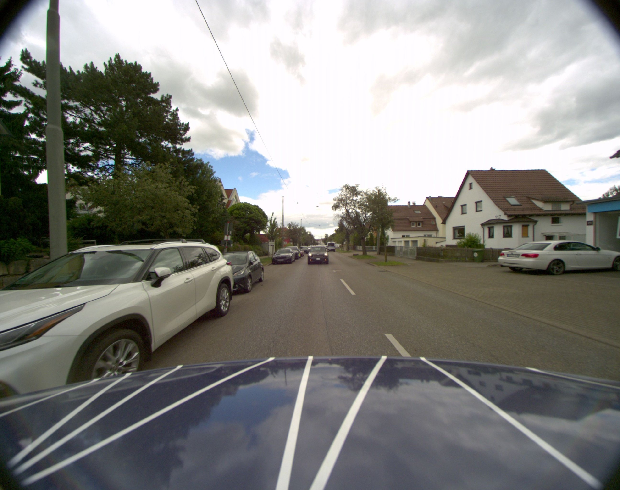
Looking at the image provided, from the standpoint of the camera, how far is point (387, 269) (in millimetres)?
14714

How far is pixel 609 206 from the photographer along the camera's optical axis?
10125mm

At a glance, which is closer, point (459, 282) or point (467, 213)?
point (459, 282)

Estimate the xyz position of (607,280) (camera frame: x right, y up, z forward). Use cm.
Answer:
(1089, -121, 799)

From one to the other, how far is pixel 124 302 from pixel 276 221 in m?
24.9

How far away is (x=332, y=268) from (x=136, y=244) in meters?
15.7

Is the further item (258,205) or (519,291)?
(258,205)

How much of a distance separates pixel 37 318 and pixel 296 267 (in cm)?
1502

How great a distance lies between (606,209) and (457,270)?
22.1 feet

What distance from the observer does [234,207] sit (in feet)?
108

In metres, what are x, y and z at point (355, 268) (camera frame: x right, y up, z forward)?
(3.20, -1.50, 15.74)

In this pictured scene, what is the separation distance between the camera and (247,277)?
24.3 ft

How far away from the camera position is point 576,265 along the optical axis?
28.8 ft

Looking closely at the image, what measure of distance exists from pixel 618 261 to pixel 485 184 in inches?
694

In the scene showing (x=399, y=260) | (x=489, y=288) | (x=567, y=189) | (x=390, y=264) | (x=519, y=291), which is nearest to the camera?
(x=519, y=291)

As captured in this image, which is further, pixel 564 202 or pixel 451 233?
pixel 451 233

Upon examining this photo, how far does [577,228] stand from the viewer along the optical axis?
21.4m

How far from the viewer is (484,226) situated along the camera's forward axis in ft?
77.5

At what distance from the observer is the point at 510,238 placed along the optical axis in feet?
68.8

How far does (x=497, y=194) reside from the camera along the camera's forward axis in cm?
2256

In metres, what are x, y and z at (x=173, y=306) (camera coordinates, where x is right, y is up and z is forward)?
(-2.05, -0.88, 3.25)

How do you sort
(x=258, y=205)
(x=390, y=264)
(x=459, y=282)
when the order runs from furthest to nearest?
1. (x=258, y=205)
2. (x=390, y=264)
3. (x=459, y=282)

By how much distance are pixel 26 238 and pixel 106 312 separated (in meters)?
8.23
